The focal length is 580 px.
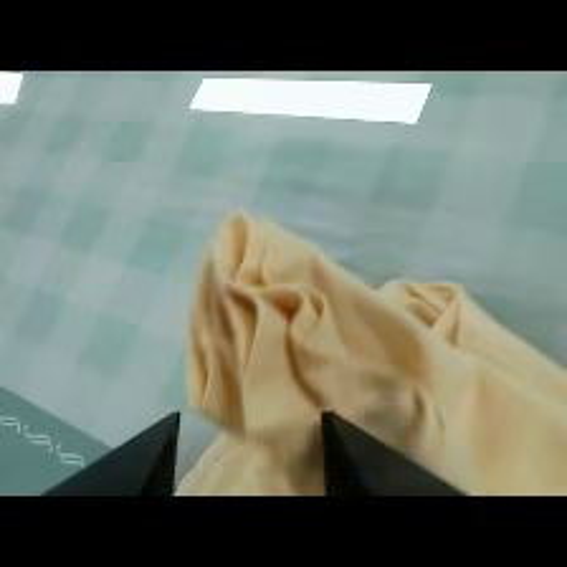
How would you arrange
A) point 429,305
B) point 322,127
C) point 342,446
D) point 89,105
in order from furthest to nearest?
point 89,105
point 322,127
point 429,305
point 342,446

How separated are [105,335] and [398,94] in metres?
0.24

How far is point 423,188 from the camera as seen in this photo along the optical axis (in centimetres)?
31.5

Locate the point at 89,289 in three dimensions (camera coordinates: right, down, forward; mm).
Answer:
(-113, -19, 418)

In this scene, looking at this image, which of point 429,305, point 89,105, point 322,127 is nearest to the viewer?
point 429,305

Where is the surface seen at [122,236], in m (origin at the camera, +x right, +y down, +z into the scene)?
(-0.090, -0.058, 0.421)

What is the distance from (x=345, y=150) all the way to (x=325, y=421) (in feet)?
0.70

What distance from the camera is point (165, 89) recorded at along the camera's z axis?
45.6 cm

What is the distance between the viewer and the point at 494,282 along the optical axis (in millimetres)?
279

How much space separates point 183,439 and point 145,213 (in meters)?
0.17

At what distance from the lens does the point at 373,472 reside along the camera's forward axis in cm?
14.6

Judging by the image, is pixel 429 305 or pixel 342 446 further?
pixel 429 305

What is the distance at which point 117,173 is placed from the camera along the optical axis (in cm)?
44.9

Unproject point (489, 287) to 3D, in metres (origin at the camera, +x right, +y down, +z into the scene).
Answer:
(0.117, -0.014, 0.280)

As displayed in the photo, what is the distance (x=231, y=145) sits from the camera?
1.310 ft

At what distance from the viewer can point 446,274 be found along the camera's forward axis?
293 millimetres

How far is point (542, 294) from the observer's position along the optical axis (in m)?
0.27

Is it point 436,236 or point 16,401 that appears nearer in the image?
point 436,236

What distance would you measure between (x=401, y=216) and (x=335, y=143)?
2.83 inches

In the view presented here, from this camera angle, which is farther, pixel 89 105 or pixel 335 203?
pixel 89 105

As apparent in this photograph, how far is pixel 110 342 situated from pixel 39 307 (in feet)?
0.28

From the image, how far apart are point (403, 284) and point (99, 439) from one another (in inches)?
8.29

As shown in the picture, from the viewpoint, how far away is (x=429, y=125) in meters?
0.33
